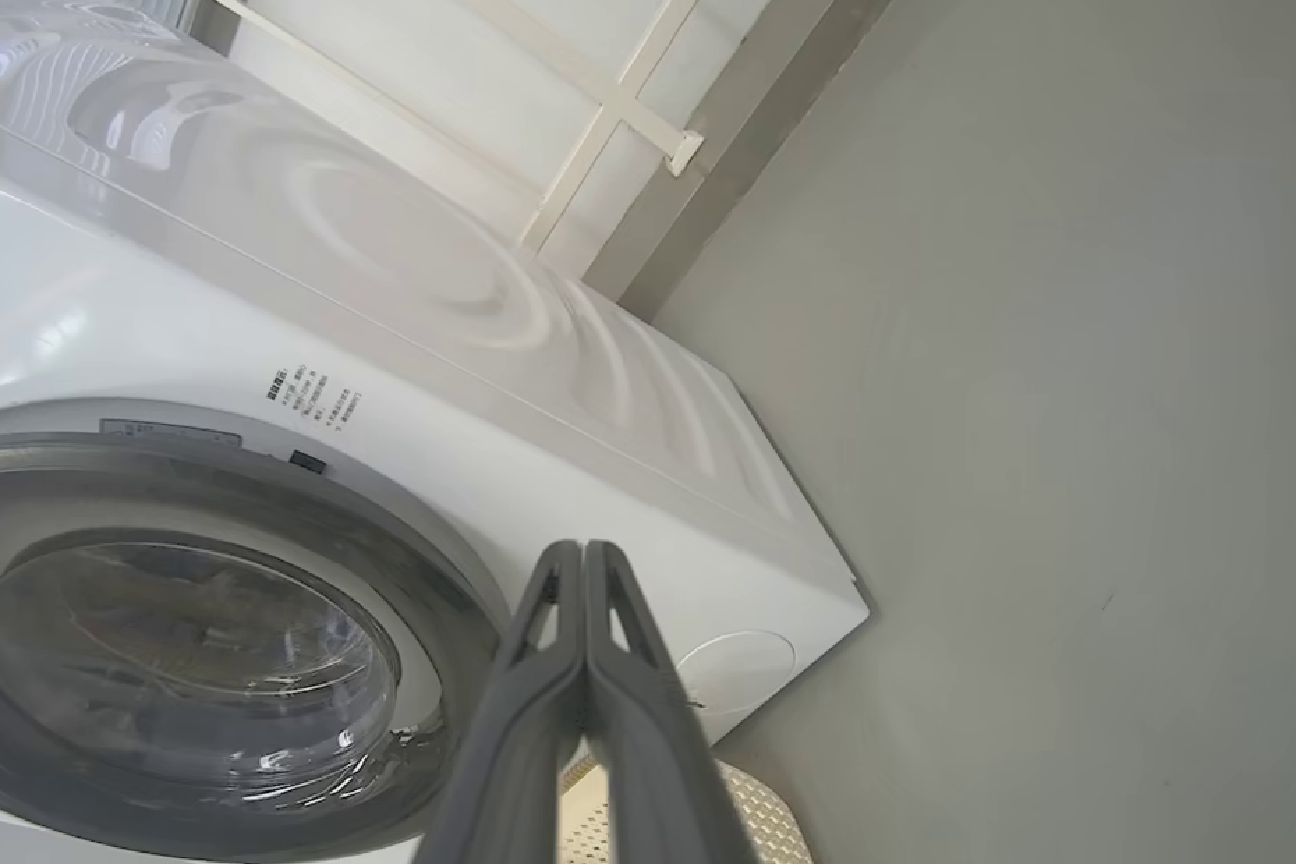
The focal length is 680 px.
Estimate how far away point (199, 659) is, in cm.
52.8
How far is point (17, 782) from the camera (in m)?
0.49
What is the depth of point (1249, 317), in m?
0.40
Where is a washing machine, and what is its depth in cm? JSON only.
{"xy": [156, 424], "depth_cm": 35.2}
